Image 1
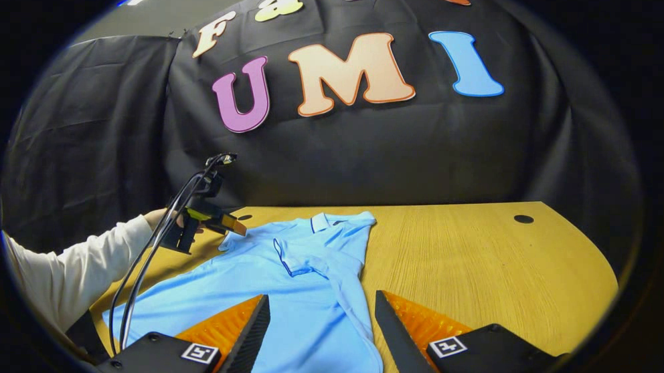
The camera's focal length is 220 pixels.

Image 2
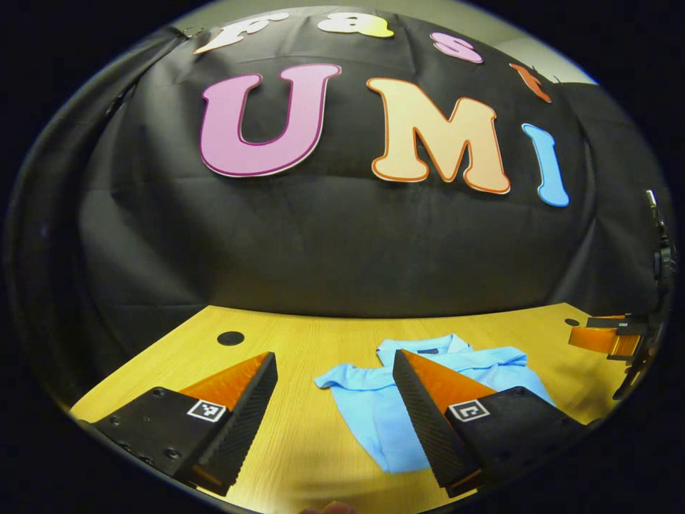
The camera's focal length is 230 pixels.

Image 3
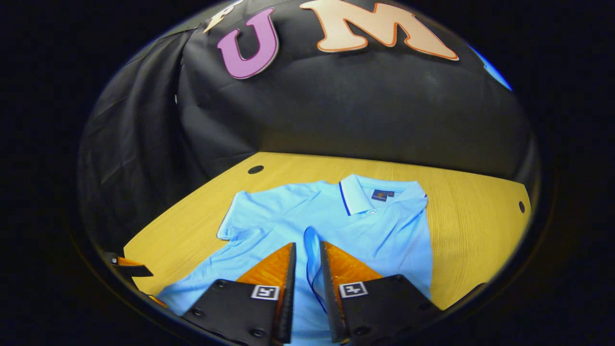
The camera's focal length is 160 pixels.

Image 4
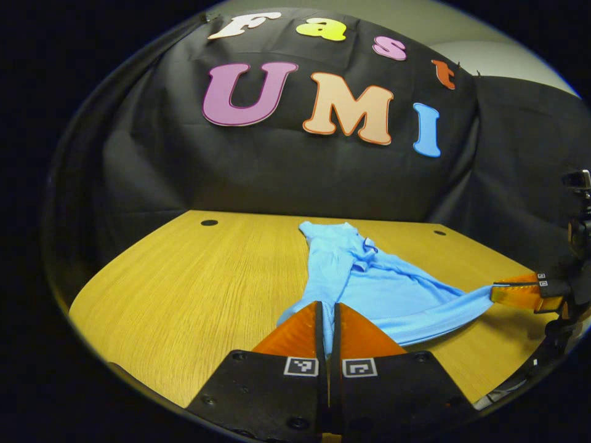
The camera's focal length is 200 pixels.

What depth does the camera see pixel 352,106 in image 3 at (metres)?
0.316 metres.

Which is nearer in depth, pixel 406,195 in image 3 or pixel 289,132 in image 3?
Pixel 406,195 in image 3.

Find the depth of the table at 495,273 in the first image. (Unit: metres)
0.231 metres.

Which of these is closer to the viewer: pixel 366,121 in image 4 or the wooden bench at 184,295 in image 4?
The wooden bench at 184,295 in image 4.

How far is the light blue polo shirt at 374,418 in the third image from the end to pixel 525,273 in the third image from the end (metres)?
0.540 metres.

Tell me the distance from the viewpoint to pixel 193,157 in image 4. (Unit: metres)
0.590 metres.

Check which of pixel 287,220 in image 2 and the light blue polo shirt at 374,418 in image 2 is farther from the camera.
Pixel 287,220 in image 2.

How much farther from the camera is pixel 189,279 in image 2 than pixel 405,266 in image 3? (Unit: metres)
0.328 metres.

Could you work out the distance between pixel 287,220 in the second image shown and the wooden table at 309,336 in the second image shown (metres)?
0.251 metres.

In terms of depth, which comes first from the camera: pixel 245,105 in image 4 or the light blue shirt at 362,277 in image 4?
The light blue shirt at 362,277 in image 4.

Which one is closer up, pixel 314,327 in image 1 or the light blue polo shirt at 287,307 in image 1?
Pixel 314,327 in image 1.

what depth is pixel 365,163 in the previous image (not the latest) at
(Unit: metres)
0.392 metres.

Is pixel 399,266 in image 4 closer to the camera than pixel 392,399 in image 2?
No.

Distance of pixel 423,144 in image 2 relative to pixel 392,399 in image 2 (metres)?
0.493 metres.

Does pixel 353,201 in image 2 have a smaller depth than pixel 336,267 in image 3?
No.

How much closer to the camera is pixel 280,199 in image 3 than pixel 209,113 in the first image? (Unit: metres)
0.415 metres.

